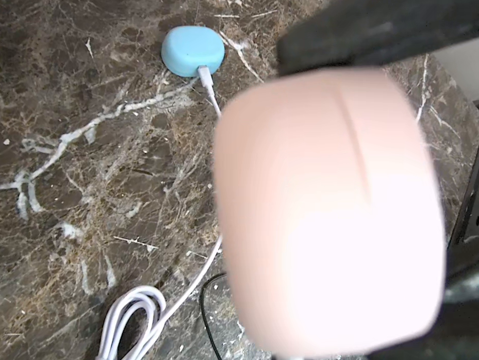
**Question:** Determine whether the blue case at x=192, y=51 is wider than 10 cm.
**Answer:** No.

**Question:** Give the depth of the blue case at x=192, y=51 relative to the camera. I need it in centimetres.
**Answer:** 32.3 cm.

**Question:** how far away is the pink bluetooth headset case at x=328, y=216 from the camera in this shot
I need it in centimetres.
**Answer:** 4.0 cm.

